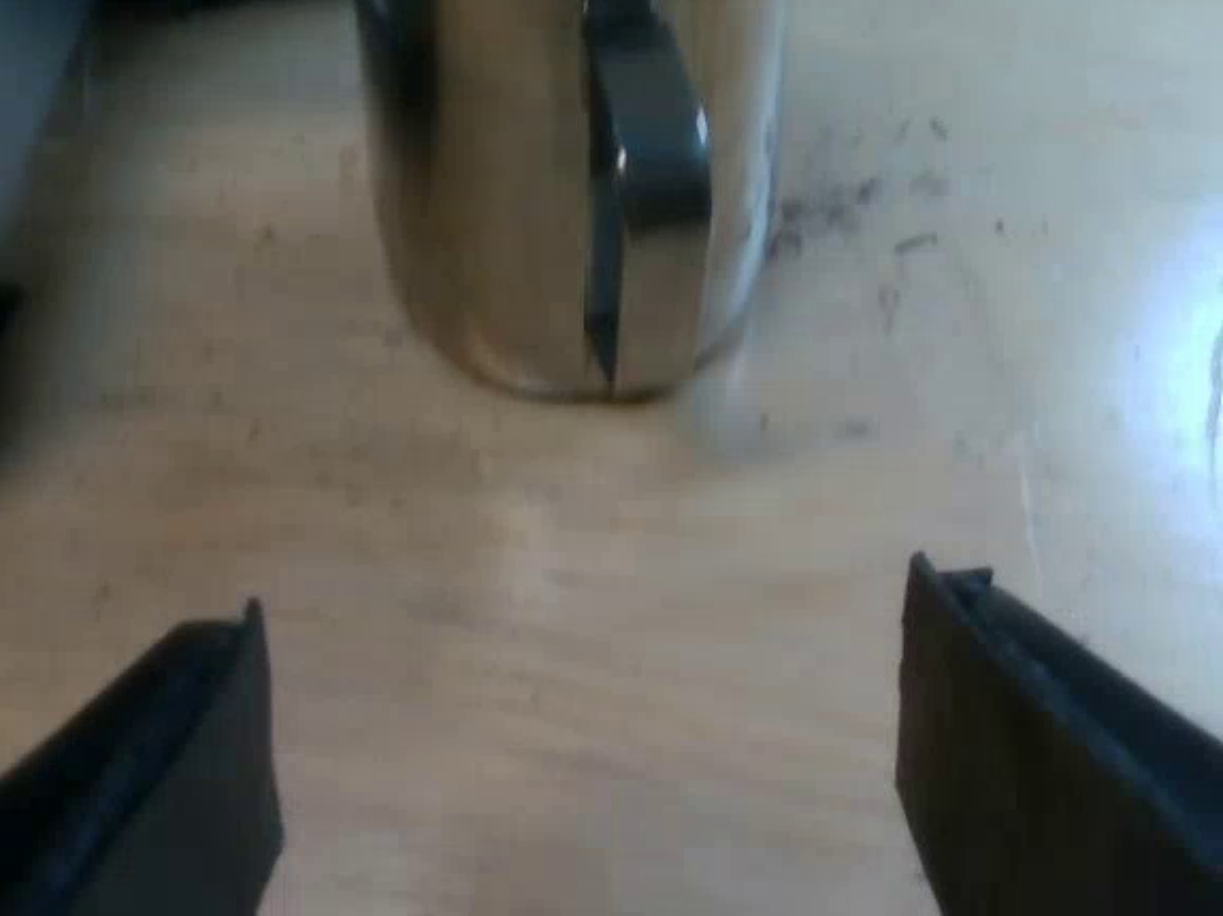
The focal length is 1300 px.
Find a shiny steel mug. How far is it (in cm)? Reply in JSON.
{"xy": [567, 126], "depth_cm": 20.1}
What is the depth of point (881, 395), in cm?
25.5
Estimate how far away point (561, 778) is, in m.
0.209
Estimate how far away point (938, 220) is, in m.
0.284
